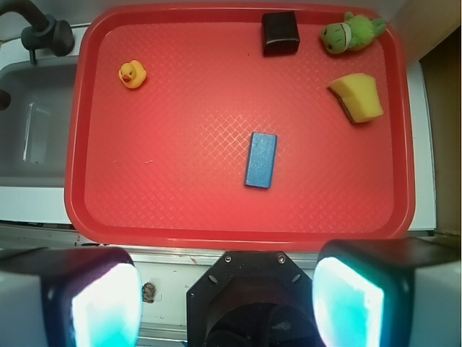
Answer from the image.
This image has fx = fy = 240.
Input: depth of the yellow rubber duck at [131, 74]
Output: 27.8 centimeters.
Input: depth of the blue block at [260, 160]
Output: 26.9 centimeters.
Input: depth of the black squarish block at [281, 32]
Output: 27.4 centimeters.
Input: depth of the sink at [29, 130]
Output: 30.7 centimeters.
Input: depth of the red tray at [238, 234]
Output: 27.2 centimeters.
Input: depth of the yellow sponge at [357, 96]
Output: 25.5 centimeters.
